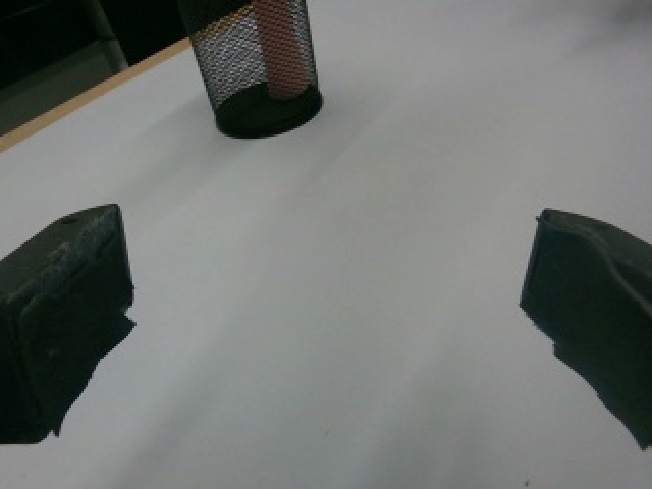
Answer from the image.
Q1. Who's farther from the camera here, pixel (565, 259) or pixel (487, 390)?
A1. pixel (487, 390)

Q2. Work out how far pixel (514, 394) is from the camera's viewpoint.
A2. 15.1 cm

Q3. Estimate the distance between the camera and pixel (628, 267).
A3. 7.1 cm

Q4. Let me know whether pixel (386, 106) is farther from the camera than 17 cm.
A4. yep

Q5. Tell me how far into the scene pixel (373, 141) sits, measured from the camera.
A5. 28.5 cm

Q6. Pixel (257, 329) is how far from the camera?
A6. 18.7 cm

Q7. Distance between pixel (487, 390) and pixel (257, 329) please
A7. 9.1 cm

